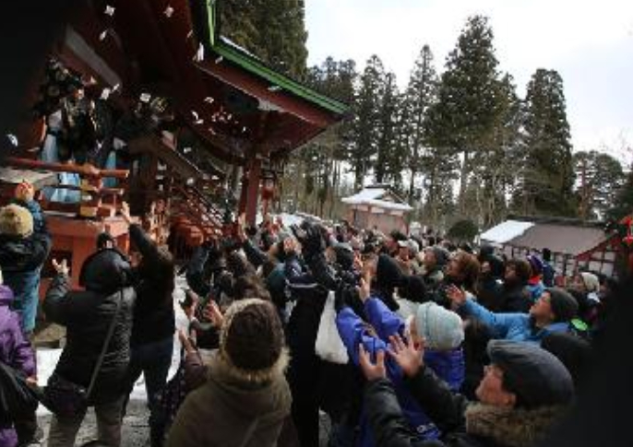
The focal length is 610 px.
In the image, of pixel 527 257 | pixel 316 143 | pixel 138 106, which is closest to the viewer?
pixel 527 257

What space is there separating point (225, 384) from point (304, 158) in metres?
53.8

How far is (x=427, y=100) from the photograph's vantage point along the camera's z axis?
55402 millimetres

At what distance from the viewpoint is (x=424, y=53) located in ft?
178

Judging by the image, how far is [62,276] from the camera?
12.1ft

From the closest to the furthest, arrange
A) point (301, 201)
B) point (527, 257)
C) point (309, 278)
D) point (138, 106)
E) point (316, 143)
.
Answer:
1. point (309, 278)
2. point (527, 257)
3. point (138, 106)
4. point (316, 143)
5. point (301, 201)

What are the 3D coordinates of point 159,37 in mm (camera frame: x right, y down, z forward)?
(-2045, -2423, 7912)

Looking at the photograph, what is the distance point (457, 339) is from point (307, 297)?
1.54 metres

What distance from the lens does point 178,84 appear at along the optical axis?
433 inches

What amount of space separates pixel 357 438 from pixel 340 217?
5547 centimetres

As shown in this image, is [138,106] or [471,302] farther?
[138,106]

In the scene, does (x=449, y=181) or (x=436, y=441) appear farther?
(x=449, y=181)

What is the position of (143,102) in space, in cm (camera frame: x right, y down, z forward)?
(-273, -191, 959)

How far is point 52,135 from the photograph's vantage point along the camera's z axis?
23.8 feet

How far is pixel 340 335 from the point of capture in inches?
139

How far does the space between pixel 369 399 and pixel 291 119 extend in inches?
402

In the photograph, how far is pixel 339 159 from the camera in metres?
61.4

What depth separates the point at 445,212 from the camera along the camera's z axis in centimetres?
5131

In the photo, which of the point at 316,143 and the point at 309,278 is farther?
the point at 316,143

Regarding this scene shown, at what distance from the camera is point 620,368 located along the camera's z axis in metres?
0.50

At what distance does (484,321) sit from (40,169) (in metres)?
4.59

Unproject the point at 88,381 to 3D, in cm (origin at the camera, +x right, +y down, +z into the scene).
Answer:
(-130, 90, 346)

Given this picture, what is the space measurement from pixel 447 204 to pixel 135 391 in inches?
1900
